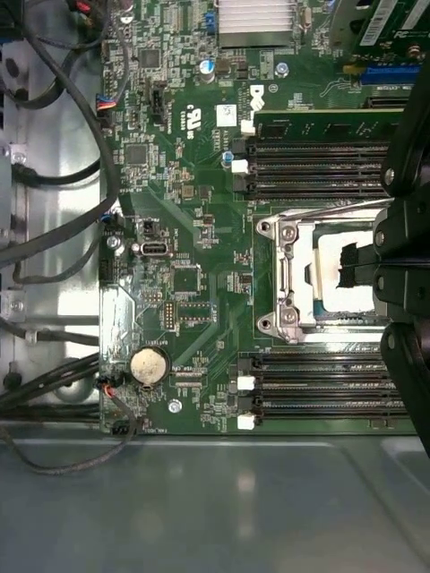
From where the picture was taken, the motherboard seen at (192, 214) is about 208 mm away.
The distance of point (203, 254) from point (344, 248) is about 82 mm.
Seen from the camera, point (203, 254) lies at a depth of 207 mm.
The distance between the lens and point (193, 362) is 205 mm.
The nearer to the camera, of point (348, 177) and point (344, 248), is point (344, 248).
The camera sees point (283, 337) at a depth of 201 mm.
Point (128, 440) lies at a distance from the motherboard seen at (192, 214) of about 128 mm.
